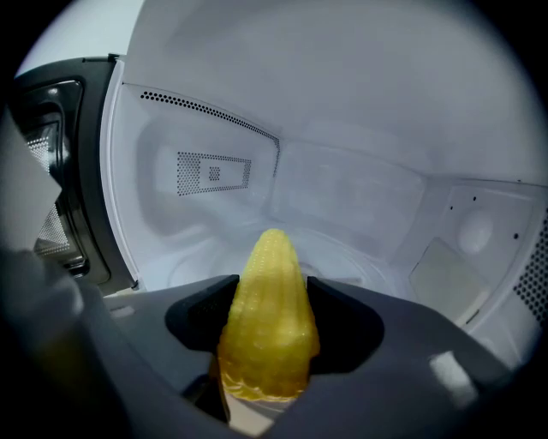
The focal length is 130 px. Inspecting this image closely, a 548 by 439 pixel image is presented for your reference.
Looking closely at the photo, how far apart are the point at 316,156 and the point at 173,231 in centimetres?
26.3

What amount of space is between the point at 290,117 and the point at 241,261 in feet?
0.72

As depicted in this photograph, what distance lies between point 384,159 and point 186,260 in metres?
0.31

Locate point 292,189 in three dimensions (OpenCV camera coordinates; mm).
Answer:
(40, -60, 279)

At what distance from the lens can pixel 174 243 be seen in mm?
138

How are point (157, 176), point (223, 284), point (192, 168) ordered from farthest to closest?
point (192, 168) > point (157, 176) > point (223, 284)

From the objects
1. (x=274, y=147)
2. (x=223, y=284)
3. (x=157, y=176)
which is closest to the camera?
(x=223, y=284)

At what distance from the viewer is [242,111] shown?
0.14m

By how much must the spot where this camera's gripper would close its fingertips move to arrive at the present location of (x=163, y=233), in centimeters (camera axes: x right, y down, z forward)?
(-12.4, -3.3, 1.8)

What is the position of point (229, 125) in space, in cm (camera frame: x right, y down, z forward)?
(-6.1, -12.2, 14.9)

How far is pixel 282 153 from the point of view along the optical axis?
266mm

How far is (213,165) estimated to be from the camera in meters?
0.18

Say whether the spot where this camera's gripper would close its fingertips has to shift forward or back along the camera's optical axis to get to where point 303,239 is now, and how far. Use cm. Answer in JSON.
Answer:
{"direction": "forward", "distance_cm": 12.3}

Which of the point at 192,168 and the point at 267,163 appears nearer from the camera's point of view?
the point at 192,168

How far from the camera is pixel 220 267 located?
142 millimetres

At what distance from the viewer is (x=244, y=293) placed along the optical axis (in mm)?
78

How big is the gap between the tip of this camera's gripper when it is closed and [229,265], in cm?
6.5

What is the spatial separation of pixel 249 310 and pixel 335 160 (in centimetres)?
24.6

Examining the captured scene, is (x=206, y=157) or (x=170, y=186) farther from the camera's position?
(x=206, y=157)

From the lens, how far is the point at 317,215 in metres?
0.26

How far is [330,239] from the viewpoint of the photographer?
241 mm

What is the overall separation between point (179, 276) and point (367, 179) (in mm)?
299

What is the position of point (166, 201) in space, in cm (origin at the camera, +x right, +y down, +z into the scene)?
(-12.6, -1.7, 12.5)

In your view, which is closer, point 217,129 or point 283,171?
point 217,129

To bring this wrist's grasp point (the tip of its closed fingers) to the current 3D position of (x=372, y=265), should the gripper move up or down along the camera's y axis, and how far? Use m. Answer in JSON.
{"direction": "down", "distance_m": 0.030}

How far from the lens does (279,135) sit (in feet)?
0.76
